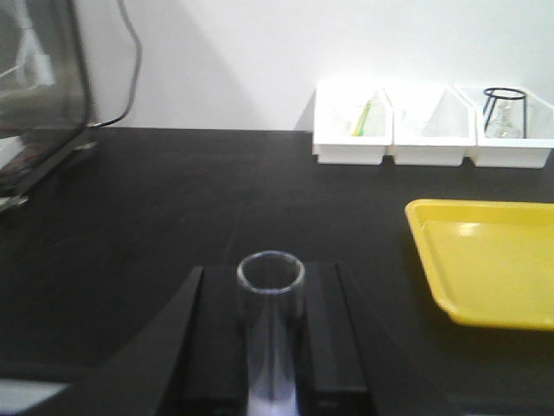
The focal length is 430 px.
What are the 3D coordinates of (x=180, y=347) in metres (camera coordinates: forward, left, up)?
(0.080, 0.017, -0.029)

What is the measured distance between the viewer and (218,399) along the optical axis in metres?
0.075

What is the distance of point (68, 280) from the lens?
582mm

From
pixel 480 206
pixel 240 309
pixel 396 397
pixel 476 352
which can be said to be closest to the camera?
pixel 396 397

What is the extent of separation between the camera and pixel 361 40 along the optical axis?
993 mm

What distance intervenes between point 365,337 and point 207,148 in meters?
0.947

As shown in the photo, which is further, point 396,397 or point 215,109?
point 215,109

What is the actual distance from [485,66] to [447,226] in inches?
20.06

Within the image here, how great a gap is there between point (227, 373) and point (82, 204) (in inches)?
30.27

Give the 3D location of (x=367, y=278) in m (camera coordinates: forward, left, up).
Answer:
(0.571, -0.131, -0.119)

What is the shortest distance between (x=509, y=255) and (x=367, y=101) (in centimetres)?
52.5

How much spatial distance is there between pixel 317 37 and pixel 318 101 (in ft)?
0.564

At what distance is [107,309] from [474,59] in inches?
36.48

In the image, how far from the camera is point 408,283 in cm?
56.0

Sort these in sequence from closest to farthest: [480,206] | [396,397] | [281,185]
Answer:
1. [396,397]
2. [480,206]
3. [281,185]

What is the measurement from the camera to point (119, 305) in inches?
21.15

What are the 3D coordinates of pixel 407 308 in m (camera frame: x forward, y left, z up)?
(0.520, -0.167, -0.144)

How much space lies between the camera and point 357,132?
98.8cm

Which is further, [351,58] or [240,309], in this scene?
[351,58]

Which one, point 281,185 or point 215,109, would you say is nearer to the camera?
point 281,185

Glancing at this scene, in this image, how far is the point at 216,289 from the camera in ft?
0.350

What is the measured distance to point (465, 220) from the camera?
68.3 cm

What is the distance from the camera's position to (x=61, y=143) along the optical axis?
886mm
